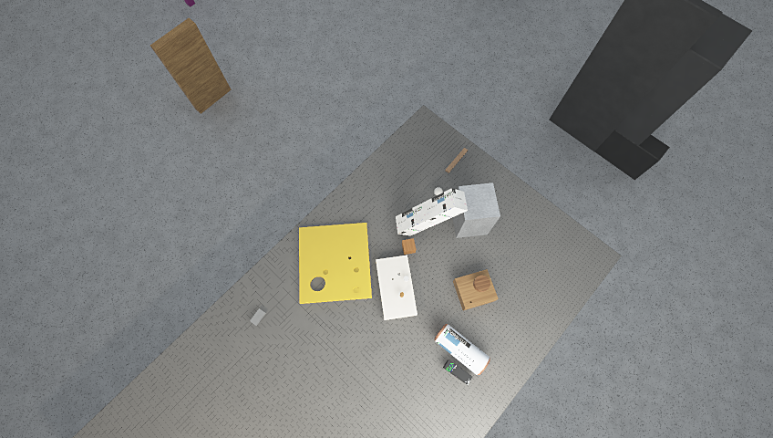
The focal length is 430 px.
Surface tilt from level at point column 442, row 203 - 49°
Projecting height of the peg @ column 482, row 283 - 0.017 m
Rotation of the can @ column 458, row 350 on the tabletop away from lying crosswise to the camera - 39°
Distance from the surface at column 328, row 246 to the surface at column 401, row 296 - 0.241 m
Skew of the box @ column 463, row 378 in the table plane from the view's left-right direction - 35°
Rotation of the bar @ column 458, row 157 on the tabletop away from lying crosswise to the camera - 51°
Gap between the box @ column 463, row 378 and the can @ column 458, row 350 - 0.009 m
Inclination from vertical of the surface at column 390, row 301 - 90°
